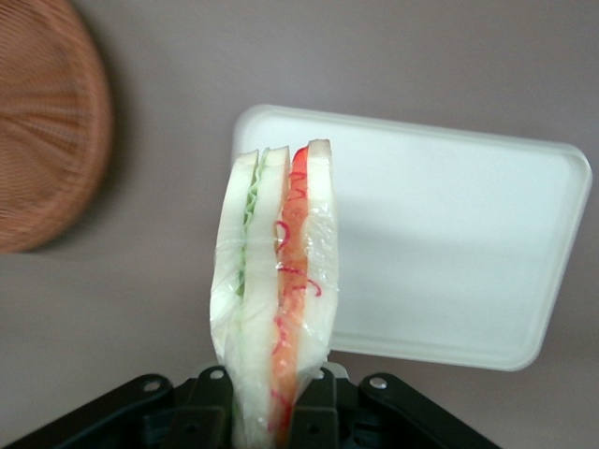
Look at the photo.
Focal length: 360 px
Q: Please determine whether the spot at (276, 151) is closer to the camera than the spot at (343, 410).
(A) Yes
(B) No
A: B
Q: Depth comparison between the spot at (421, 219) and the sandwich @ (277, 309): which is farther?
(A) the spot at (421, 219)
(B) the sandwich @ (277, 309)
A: A
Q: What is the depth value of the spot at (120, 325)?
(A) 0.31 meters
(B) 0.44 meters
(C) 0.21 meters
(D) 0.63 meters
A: B
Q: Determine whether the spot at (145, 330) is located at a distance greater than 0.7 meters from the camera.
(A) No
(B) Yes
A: A
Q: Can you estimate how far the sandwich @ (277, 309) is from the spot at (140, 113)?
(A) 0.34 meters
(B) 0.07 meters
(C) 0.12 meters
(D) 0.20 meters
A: A
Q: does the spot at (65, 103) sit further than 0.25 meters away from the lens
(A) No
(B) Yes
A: B
